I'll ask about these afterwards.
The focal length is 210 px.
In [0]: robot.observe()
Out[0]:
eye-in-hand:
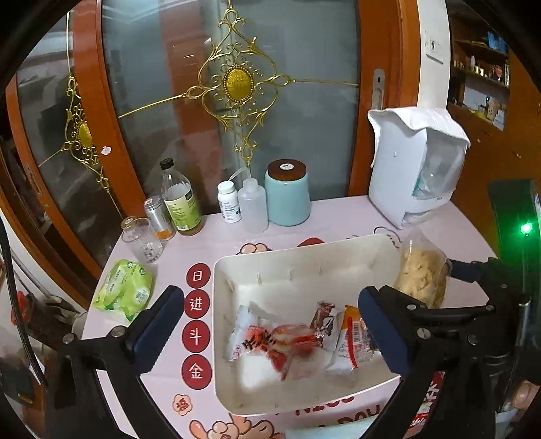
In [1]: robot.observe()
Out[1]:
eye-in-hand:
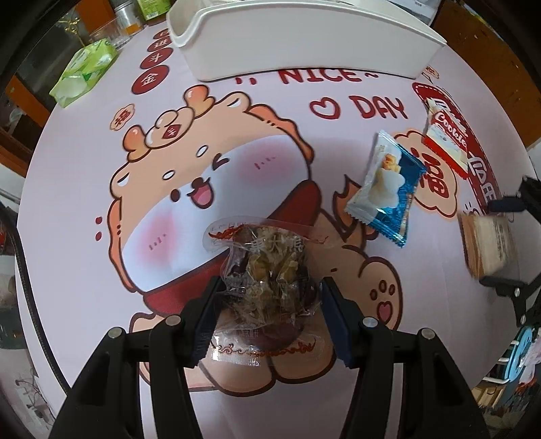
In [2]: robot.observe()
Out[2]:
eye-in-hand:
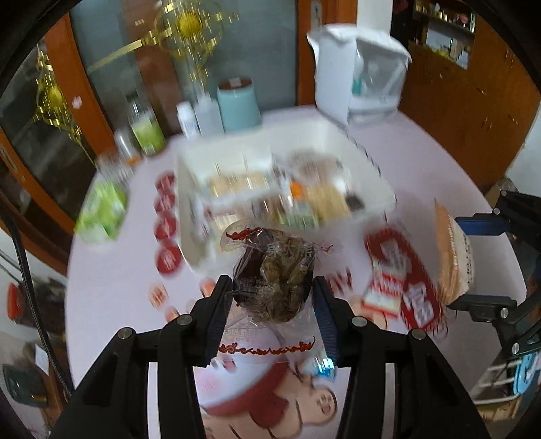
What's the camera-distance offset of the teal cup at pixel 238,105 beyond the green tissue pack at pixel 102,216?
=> 0.098 m
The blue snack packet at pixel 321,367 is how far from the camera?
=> 0.227 m
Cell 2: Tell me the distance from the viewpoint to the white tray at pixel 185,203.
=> 0.310 m
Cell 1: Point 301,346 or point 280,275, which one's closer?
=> Point 280,275
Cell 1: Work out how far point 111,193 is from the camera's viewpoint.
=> 0.142 m
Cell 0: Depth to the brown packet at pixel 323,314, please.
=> 0.319 m
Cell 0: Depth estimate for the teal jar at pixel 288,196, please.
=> 0.441 m
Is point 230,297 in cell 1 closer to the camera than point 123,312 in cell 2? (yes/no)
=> Yes
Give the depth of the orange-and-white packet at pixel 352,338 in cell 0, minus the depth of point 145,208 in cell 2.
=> -0.123 m
